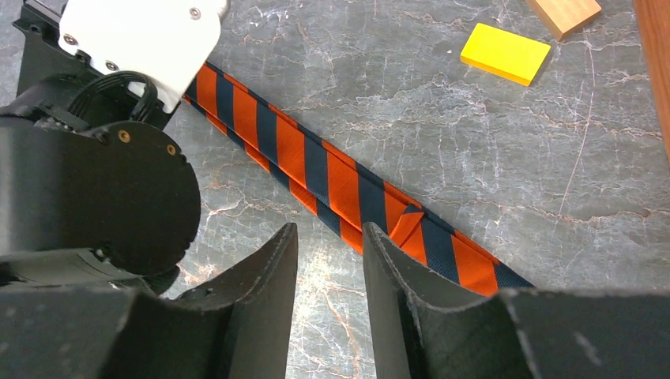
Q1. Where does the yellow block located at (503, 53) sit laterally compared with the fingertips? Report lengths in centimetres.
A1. Right: 11.6 cm.

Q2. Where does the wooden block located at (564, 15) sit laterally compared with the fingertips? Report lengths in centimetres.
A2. Right: 14.9 cm.

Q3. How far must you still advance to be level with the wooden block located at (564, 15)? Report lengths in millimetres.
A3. 142 mm.

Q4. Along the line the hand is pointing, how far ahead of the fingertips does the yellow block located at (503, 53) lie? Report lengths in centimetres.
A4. 13.4 cm.

